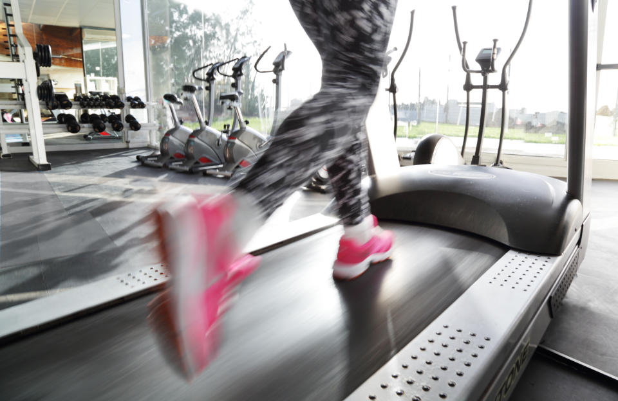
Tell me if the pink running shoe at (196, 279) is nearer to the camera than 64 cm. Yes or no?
no
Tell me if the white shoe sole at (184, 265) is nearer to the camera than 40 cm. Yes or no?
no
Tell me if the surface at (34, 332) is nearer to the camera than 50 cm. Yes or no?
no
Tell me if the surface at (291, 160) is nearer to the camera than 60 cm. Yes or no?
no
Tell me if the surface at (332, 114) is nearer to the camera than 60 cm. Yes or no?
no
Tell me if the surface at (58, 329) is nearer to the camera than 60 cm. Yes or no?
no
